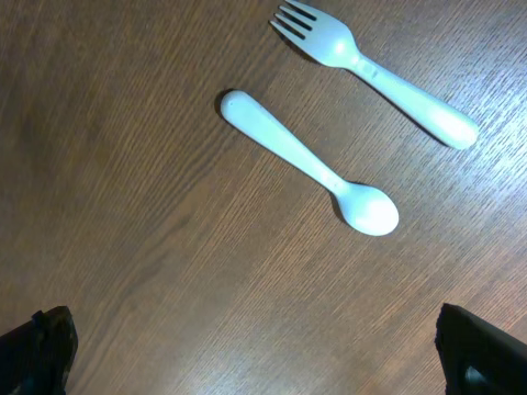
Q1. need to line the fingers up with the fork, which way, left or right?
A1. Right

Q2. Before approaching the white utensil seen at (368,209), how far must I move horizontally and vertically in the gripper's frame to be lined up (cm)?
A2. 8.7 cm to the right, 4.5 cm down

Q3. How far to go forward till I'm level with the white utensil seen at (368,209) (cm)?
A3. Approximately 16.1 cm

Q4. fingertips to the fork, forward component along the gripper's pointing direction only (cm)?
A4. Approximately 17.0 cm

